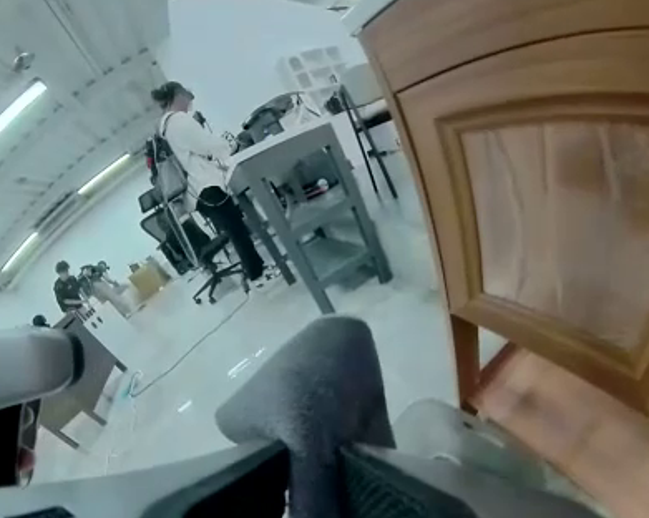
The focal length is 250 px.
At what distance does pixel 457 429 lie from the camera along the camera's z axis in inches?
12.39

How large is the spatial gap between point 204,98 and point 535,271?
343.3 centimetres

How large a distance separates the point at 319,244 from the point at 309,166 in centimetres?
124.2

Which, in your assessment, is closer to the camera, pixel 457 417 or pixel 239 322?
pixel 457 417

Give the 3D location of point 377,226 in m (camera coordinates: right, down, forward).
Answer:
(0.233, -0.146, 1.113)

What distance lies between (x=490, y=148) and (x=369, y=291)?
1032 millimetres

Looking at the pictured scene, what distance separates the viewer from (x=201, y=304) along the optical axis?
222.2 centimetres

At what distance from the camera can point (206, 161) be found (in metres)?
1.405

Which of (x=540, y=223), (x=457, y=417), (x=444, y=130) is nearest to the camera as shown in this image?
(x=540, y=223)

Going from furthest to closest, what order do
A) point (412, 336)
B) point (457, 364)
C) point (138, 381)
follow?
1. point (138, 381)
2. point (412, 336)
3. point (457, 364)

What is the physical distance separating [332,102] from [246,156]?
310.2 cm

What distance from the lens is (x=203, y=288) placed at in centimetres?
233.9

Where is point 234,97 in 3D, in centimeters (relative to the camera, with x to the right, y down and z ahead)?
(-105.5, -202.0, 284.6)

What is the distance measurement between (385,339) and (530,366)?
508mm

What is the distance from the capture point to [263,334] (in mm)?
1270

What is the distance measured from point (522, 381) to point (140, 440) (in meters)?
1.602

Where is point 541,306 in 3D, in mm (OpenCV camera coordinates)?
(214, 35, 199)

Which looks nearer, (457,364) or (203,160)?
(457,364)

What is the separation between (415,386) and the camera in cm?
64.4

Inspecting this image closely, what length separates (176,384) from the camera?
120.0cm

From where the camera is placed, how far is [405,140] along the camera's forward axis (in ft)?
0.827

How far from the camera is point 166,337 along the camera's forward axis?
1.942 metres
